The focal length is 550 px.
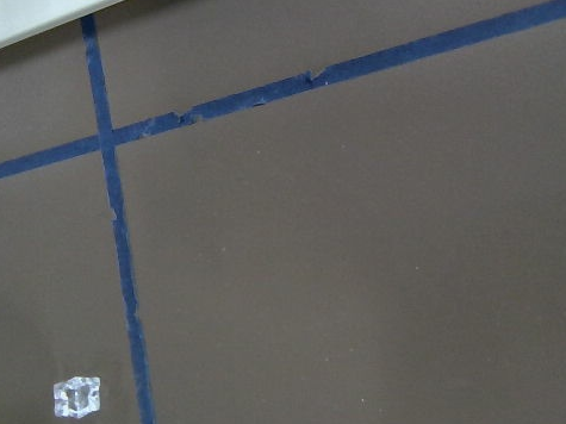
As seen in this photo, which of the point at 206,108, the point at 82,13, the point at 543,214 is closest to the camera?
the point at 543,214

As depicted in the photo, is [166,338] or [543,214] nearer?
[543,214]

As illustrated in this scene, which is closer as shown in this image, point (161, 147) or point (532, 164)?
point (532, 164)

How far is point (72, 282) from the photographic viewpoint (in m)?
0.341

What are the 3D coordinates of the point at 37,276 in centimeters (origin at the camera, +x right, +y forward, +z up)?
(-15.1, 35.0, -4.0)

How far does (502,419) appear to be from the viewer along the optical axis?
0.835ft

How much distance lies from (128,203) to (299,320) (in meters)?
0.123

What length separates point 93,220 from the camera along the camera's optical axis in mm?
336

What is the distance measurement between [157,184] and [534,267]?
0.205 m

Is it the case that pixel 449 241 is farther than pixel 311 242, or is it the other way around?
pixel 311 242

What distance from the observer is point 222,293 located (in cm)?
30.6

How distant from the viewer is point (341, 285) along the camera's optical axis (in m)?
0.282

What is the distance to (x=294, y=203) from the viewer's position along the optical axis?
29.1 cm

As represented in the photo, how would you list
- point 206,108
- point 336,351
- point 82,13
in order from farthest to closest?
point 82,13, point 206,108, point 336,351

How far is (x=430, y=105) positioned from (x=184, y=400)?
0.680ft

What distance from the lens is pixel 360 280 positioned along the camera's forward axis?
0.279 m

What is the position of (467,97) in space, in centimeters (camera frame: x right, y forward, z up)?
(8.9, 26.1, 5.6)

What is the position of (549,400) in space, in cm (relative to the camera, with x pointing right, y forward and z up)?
(12.1, 24.7, -8.6)

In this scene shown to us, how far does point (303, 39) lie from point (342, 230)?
104 mm

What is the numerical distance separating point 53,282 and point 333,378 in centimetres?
18.2

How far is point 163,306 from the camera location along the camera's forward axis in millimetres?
318

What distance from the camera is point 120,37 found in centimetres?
33.1

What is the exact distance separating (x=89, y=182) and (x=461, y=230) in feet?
0.712
